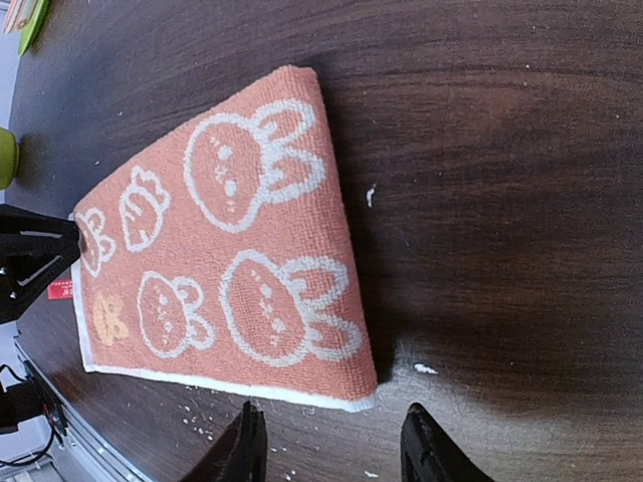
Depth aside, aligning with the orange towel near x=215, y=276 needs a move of 5 centimeters to the left and 2 centimeters up.
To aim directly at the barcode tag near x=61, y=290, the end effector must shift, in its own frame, down.
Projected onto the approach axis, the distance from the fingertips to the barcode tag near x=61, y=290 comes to 13 centimeters.
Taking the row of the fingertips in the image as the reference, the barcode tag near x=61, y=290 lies above it.
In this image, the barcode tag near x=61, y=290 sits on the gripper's left.
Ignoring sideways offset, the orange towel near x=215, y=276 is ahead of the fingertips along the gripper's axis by 5 centimeters.
